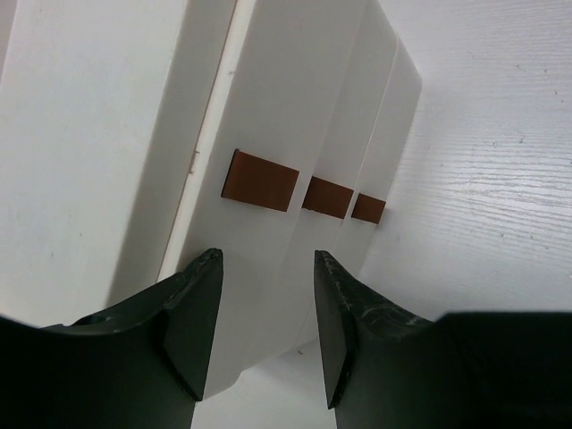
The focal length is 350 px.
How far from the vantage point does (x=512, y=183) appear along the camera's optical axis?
0.268 m

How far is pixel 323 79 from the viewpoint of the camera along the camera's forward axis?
182 mm

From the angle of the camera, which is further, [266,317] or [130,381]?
[266,317]

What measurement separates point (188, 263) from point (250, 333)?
0.080 m

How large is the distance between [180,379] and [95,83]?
135 mm

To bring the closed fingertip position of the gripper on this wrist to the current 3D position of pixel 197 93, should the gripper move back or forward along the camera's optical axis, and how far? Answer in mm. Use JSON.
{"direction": "back", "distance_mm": 23}

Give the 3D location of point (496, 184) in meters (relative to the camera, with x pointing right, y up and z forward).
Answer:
(0.171, 0.026, 0.274)

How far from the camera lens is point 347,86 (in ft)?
0.673

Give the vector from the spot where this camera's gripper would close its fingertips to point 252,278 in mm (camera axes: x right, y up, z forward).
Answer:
(-9, -15, 36)

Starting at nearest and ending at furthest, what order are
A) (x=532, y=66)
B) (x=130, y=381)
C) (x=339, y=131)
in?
(x=130, y=381) → (x=339, y=131) → (x=532, y=66)

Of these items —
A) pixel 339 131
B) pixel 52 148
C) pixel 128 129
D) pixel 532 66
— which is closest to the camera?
pixel 128 129

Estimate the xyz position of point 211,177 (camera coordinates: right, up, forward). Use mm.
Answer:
(-27, 16, 140)

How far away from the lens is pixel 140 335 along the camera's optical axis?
0.067 metres

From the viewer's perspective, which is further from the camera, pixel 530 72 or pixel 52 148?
pixel 530 72

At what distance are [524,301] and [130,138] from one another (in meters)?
0.286

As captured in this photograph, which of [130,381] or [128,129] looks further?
[128,129]

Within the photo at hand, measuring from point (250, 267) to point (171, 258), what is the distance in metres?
0.051

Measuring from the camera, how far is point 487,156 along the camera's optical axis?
0.915ft

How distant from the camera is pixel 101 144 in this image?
0.150 m

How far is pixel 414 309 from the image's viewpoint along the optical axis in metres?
0.301

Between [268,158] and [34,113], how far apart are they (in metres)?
0.136

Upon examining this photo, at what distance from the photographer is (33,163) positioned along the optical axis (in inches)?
7.33

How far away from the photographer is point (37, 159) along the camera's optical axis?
18.3cm

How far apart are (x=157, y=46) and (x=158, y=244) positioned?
0.232 ft

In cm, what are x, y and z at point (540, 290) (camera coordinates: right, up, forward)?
(19.1, -5.3, 25.4)

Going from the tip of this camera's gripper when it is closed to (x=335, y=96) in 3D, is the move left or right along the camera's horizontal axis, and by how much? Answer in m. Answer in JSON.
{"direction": "right", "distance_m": 0.037}

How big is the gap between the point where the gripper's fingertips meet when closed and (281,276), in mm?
66
